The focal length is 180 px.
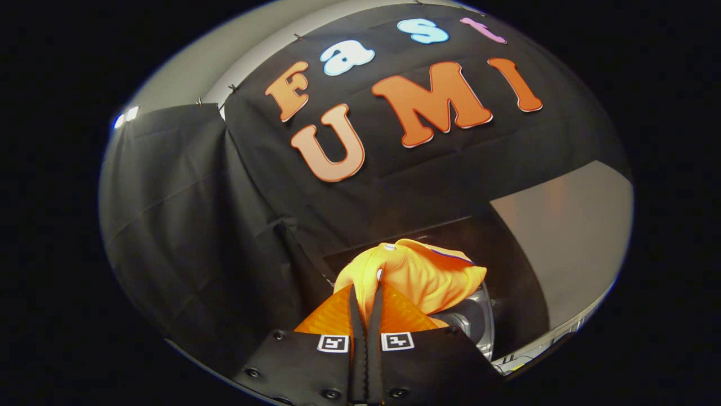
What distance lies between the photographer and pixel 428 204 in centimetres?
72.8

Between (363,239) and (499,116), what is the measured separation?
0.91 metres

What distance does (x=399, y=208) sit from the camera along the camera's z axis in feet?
2.55

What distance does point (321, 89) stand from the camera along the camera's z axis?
619 millimetres

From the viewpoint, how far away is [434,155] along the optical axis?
62.9 centimetres

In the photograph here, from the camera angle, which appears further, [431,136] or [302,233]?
[302,233]

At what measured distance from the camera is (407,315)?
93mm

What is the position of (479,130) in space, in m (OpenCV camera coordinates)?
(0.422, -0.340, 0.529)

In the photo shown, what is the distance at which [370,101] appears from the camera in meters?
0.59

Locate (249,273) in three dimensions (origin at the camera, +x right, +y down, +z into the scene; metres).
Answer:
(-0.555, 0.345, 0.713)

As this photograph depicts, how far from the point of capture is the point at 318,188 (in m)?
0.86

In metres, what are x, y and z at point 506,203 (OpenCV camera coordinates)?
(0.301, -0.016, 0.309)

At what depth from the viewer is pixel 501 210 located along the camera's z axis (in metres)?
0.31

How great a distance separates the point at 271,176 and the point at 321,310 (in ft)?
3.08

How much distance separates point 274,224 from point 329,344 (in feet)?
2.99

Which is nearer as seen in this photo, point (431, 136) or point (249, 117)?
point (431, 136)

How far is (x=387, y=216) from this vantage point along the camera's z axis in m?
0.81

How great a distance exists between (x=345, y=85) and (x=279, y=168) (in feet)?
1.84

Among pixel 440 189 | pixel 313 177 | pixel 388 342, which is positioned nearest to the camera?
pixel 388 342

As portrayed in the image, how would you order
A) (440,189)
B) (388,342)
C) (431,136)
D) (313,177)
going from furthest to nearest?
(313,177)
(440,189)
(431,136)
(388,342)

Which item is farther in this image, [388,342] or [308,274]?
[308,274]

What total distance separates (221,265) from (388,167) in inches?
34.57

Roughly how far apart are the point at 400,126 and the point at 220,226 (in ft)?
3.03
